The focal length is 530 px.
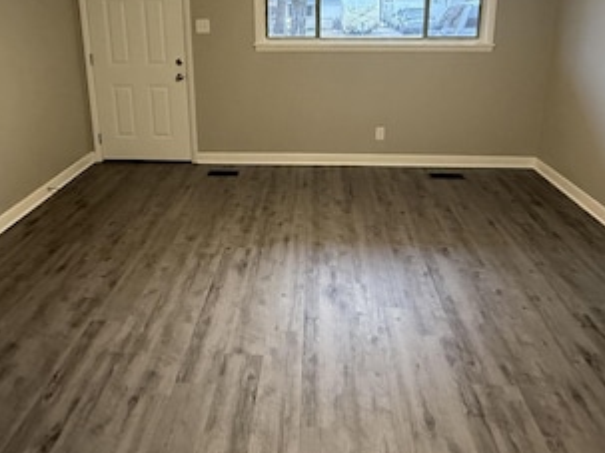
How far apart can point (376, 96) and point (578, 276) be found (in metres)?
2.26

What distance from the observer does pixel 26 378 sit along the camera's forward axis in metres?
2.39

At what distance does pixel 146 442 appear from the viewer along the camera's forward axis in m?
2.11

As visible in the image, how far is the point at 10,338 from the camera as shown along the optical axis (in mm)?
2633

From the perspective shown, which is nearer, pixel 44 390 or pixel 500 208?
pixel 44 390

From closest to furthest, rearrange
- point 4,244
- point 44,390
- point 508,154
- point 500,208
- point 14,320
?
1. point 44,390
2. point 14,320
3. point 4,244
4. point 500,208
5. point 508,154

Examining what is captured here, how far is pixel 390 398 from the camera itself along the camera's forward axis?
2331mm

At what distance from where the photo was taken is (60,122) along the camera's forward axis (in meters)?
4.36

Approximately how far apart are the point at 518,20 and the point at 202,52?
2786mm

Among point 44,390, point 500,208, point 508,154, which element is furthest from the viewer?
point 508,154

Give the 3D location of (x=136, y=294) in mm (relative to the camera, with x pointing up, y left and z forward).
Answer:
(-344, 917, 2998)

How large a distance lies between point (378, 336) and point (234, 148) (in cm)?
281

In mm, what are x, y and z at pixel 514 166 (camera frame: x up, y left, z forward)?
(593, -1953, 4900)

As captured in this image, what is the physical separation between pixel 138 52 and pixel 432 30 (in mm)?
2676

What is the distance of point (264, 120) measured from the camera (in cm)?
484

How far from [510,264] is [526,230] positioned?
1.79 ft

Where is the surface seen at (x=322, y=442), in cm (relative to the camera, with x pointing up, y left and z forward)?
(-76, -7, 212)

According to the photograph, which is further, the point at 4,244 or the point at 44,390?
the point at 4,244

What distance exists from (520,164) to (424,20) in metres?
1.60

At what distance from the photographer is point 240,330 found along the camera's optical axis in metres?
2.72

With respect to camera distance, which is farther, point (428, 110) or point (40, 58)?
point (428, 110)

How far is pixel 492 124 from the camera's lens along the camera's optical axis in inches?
187

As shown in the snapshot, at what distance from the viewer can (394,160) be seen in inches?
194
